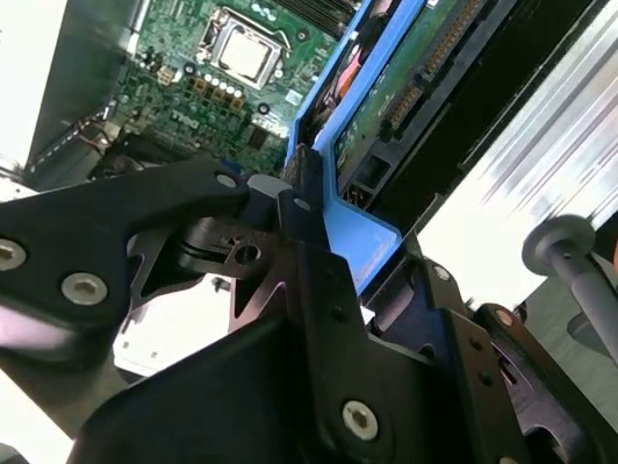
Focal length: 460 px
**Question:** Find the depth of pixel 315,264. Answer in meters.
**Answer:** Approx. 0.091m

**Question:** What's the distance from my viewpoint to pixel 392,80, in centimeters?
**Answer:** Approx. 12.8cm

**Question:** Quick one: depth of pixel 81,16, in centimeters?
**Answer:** Approx. 28.8cm

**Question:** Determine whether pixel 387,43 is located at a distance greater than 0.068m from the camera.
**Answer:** Yep

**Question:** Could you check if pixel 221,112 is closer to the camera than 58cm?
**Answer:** Yep

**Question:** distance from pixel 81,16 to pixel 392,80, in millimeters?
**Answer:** Approx. 249mm

